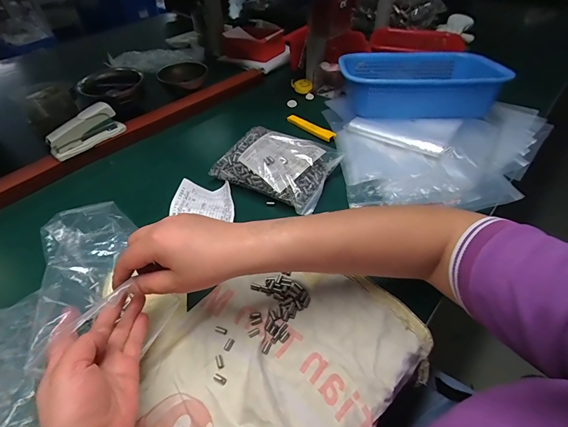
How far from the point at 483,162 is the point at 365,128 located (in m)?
0.20

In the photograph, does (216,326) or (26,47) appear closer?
(216,326)

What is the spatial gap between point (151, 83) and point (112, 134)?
0.18 meters

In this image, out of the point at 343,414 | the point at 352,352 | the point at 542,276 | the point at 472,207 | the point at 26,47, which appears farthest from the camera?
the point at 26,47

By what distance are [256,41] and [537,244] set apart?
73.7 centimetres

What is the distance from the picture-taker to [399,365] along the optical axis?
1.058ft

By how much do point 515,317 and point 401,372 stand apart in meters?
0.13

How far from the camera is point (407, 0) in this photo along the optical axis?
847 millimetres

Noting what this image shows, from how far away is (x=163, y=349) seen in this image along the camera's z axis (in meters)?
0.34

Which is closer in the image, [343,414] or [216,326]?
[343,414]

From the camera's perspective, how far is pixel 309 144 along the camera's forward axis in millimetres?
512

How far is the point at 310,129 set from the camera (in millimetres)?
613

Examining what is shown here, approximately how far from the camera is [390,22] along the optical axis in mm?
876

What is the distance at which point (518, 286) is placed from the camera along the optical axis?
0.23 meters

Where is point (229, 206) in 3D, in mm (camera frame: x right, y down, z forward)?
(-81, -11, 476)

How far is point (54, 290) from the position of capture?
1.259ft

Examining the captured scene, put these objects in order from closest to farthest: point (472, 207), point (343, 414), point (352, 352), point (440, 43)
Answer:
point (343, 414) → point (352, 352) → point (472, 207) → point (440, 43)

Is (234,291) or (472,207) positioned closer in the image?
(234,291)

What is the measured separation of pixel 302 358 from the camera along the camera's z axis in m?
0.33

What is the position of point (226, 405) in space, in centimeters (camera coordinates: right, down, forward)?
(-5.4, 18.2, 30.5)

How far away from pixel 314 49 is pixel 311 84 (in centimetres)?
6.9

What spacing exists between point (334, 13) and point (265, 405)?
0.64 meters

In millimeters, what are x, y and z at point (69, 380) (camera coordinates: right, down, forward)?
(-152, 119, 228)
